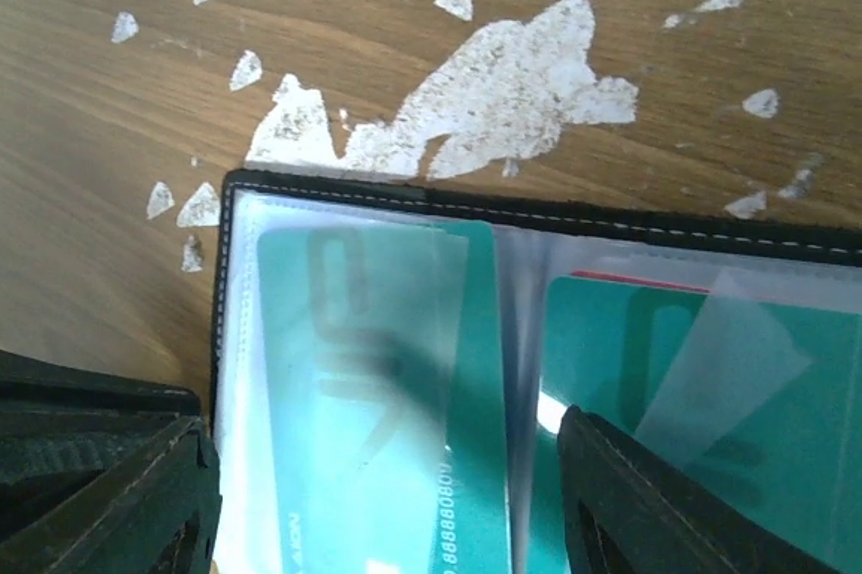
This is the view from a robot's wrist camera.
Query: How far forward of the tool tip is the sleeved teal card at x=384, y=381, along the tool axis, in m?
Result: Projected onto the approach axis, the distance from the fingertips to the sleeved teal card at x=384, y=381 comes to 0.022 meters.
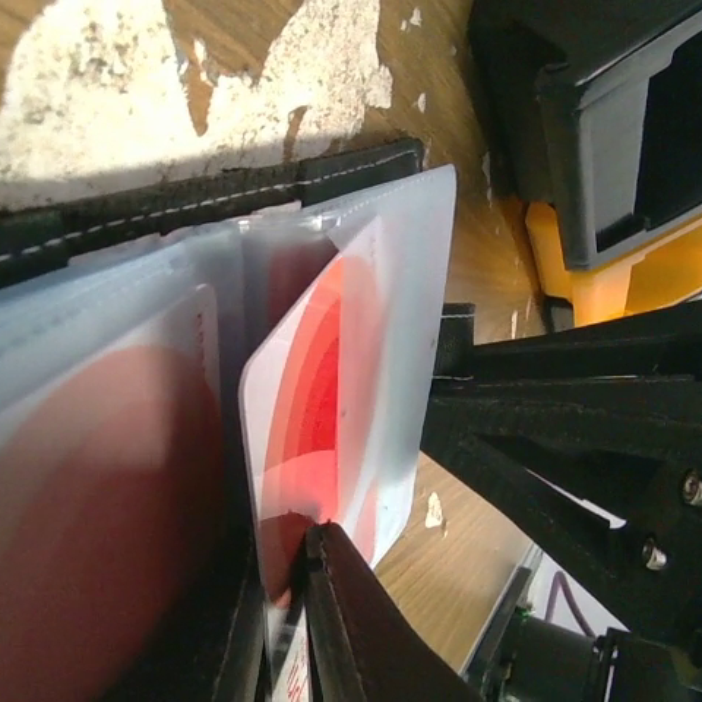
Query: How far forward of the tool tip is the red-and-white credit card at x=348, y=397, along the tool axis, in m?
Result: Projected onto the approach axis, the distance from the fingertips to the red-and-white credit card at x=348, y=397 comes to 0.014 meters.
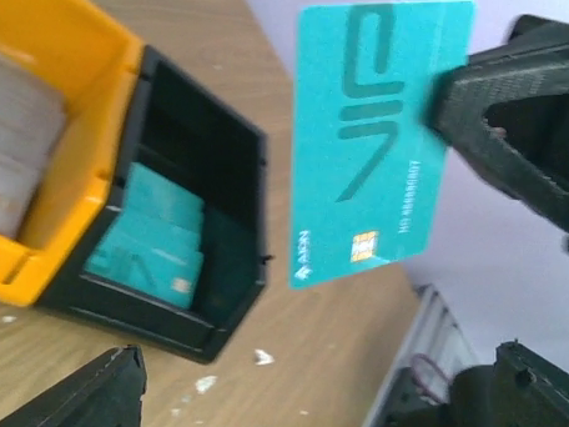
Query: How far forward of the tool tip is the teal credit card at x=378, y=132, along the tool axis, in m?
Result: Projected onto the approach axis, the distance from the fingertips to the teal credit card at x=378, y=132 comes to 0.063 meters.
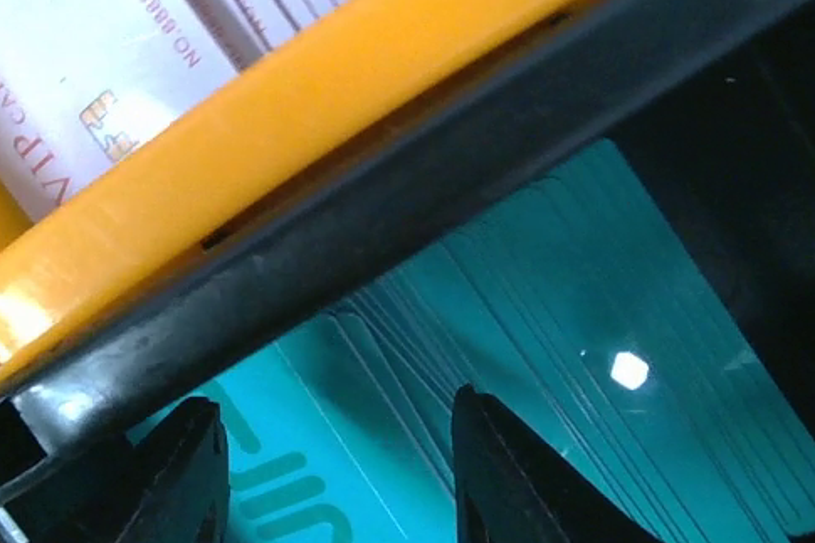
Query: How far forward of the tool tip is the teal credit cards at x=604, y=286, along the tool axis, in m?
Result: Projected onto the approach axis, the distance from the fingertips to the teal credit cards at x=604, y=286 comes to 0.026 meters.
